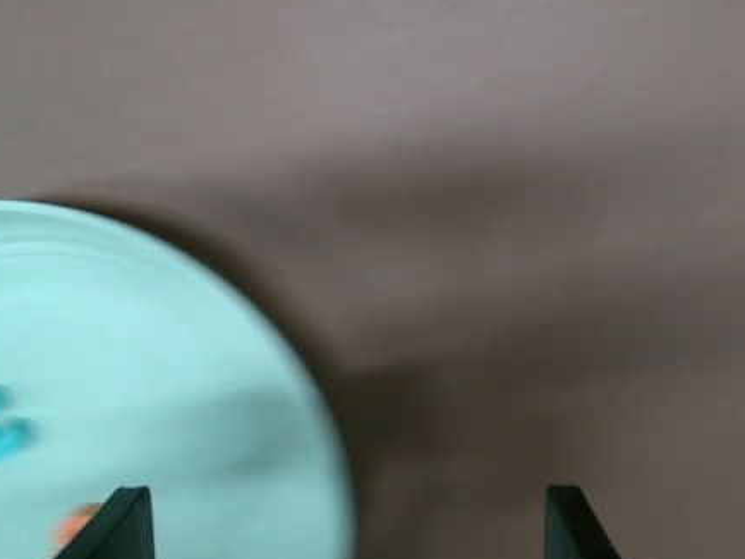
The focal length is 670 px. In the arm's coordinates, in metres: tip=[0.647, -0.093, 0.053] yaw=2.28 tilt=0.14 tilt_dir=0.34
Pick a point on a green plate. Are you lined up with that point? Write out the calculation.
Green plate: pixel (134, 369)
Spot straight below the gripper: (371, 396)
Error right in the image ≈ -0.077 m
Error up in the image ≈ 0.011 m
Image right, in the arm's axes = (cos(yaw), sin(yaw)) = (cos(2.28), sin(2.28)) = (-0.651, 0.759)
Image up, in the arm's axes = (-sin(yaw), cos(yaw)) = (-0.759, -0.651)
Move = error right × image right + error up × image up = -0.077 × (-0.651, 0.759) + 0.011 × (-0.759, -0.651) = (0.042, -0.066) m
Goal = tip + move = (0.647, -0.093) + (0.042, -0.066) = (0.689, -0.159) m
Length of the move = √(0.042² + (-0.066)²) = 0.078 m
Lined up (within 0.02 m)? 0.078 ≥ 0.02, so no
